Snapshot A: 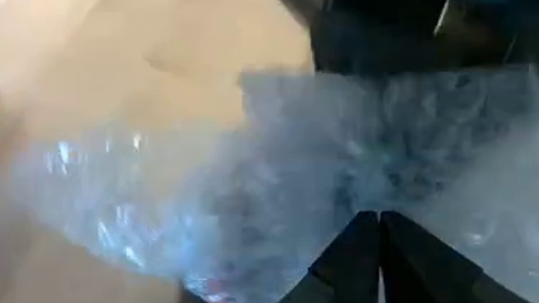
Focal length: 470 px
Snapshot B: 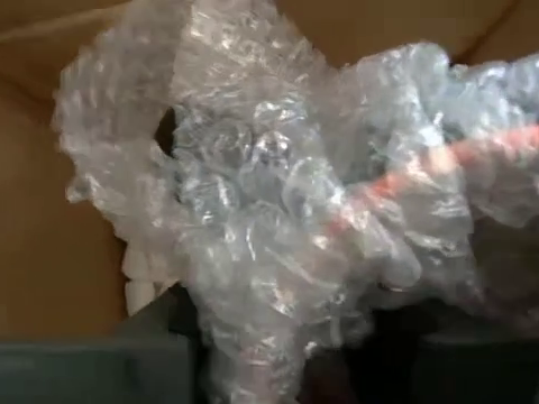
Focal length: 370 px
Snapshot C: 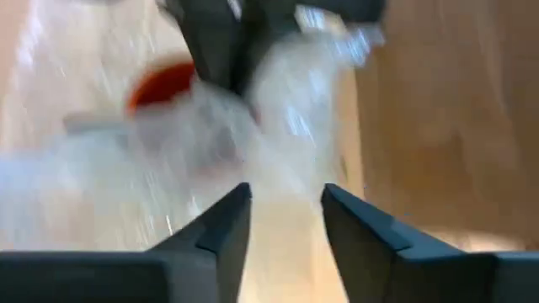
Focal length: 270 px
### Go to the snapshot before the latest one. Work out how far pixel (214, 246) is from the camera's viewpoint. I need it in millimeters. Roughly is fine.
around 69 mm

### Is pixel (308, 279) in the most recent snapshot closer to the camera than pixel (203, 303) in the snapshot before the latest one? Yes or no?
no

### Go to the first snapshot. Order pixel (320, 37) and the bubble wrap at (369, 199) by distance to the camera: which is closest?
pixel (320, 37)

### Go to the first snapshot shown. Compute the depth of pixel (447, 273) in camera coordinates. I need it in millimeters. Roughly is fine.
around 70 mm

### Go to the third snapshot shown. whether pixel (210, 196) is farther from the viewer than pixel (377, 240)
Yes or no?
yes

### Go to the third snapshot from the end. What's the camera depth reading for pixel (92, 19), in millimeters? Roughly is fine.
around 312 mm

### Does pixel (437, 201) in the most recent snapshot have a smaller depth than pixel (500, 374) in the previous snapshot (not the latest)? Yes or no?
no

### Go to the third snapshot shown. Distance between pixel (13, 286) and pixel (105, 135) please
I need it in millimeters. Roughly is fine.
around 249 mm

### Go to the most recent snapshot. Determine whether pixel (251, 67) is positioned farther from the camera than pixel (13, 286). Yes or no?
yes

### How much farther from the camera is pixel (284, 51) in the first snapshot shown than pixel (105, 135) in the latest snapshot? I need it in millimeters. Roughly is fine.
58 mm

